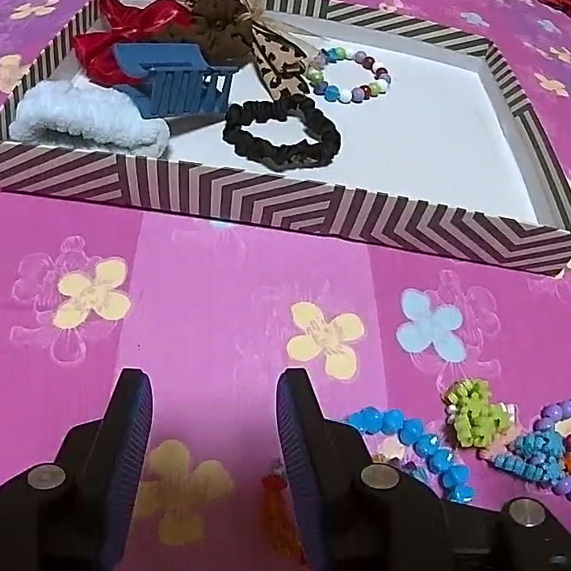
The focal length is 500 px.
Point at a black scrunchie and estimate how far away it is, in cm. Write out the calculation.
Position in the image: (294, 156)
Edges: (223, 139), (335, 127)
Apparent size = √((335 - 223)² + (139 - 127)²) = 113 px
Real size ≈ 6.7 cm
Depth = focal length · real size / apparent size = 500 · 6.7 / 113 = 29.6 cm
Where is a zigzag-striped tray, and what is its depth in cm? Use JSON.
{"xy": [191, 189], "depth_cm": 23.6}
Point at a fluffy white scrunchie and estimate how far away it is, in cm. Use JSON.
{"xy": [87, 115], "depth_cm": 24.6}
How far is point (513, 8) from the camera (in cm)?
51.6
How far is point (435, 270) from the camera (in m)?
0.240
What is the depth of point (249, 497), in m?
0.171
